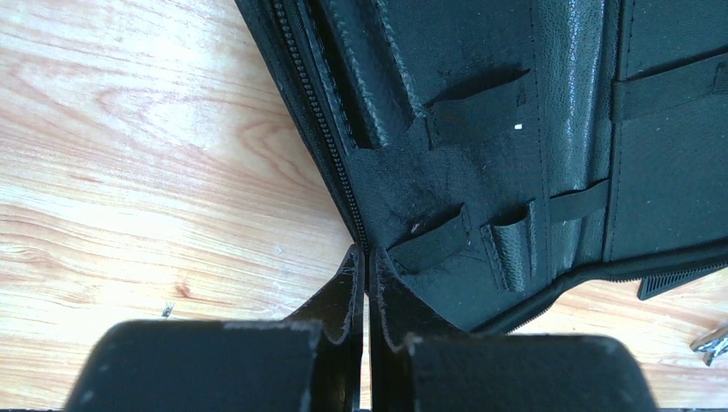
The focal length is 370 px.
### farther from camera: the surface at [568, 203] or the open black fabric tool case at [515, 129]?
the surface at [568, 203]

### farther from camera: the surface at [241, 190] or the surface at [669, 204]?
the surface at [669, 204]

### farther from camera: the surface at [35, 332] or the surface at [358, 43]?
the surface at [35, 332]

